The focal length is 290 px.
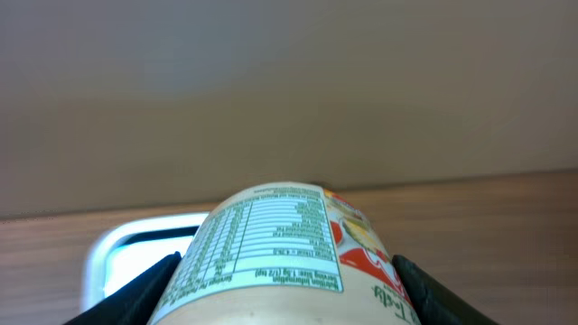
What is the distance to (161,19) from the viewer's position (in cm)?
16.0

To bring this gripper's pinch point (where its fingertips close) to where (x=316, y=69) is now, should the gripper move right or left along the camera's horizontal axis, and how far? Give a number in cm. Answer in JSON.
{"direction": "right", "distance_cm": 2.1}

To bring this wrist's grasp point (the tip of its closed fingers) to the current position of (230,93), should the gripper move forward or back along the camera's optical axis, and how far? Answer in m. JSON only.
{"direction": "forward", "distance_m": 0.109}

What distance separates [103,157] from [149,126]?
0.177 feet

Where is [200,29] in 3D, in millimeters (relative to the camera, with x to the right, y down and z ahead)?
(-49, -76, 167)

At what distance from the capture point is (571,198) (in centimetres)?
32.9

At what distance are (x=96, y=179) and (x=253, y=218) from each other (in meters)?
0.228

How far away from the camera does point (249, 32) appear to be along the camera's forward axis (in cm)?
17.3

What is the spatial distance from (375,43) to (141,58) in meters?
0.146

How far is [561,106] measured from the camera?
0.265 meters

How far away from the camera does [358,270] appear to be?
7.0cm

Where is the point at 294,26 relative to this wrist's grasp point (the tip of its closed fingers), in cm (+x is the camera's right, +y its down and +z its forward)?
(0.5, -11.5, 7.9)

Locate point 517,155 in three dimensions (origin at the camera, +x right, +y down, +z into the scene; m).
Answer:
(0.254, -0.006, 0.318)

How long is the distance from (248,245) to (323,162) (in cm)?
21.1

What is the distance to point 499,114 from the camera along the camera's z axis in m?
0.261

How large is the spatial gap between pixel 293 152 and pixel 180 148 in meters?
0.096

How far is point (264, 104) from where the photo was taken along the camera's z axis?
21.6 centimetres

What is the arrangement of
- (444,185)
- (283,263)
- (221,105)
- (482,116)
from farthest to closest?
(444,185) > (482,116) > (221,105) > (283,263)

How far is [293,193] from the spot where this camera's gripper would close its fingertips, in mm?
25

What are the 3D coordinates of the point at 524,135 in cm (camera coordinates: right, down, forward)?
(24.0, -2.6, 29.2)

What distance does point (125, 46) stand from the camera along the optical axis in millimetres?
168

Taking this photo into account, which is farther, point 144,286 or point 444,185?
point 444,185

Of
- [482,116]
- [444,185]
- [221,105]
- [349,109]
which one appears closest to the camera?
[221,105]

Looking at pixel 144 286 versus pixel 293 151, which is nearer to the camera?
pixel 144 286

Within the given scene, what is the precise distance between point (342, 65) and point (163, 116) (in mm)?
132

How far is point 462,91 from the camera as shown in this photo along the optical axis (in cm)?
23.3

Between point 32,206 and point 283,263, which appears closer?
point 283,263
